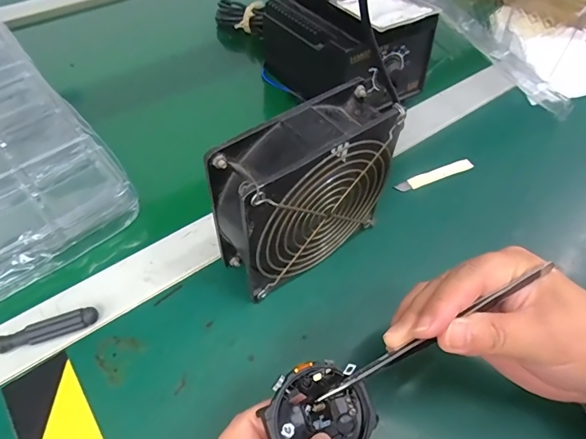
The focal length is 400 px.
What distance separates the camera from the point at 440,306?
188mm

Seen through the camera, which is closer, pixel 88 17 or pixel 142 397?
pixel 142 397

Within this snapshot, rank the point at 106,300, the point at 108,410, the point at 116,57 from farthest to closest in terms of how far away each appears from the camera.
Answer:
the point at 116,57
the point at 106,300
the point at 108,410

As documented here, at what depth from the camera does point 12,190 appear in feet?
1.09

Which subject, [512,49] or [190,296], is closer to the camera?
[190,296]

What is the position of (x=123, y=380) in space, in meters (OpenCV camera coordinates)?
(-0.108, 0.102, 0.256)

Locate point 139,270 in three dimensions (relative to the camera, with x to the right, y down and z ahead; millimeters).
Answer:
(-115, 38, 302)

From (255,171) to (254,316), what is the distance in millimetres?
110

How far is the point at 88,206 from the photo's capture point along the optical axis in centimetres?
32.5

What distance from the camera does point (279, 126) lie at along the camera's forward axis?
0.755 ft

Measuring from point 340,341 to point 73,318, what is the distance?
0.18 m

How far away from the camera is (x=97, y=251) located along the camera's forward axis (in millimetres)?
335

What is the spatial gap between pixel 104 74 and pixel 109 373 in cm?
47.8

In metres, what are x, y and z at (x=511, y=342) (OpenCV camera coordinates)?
(0.102, 0.057, 0.188)

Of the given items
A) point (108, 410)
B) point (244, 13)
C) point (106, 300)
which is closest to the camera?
point (108, 410)

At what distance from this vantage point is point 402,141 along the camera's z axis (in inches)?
15.73

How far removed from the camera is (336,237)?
0.30m

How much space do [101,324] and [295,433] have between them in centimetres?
15.7

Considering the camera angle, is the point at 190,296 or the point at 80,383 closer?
the point at 80,383

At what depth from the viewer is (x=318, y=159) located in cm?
21.3

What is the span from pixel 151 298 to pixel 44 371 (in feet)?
0.25

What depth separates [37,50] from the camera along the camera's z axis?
0.60 metres

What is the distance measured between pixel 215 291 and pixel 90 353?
0.09 m
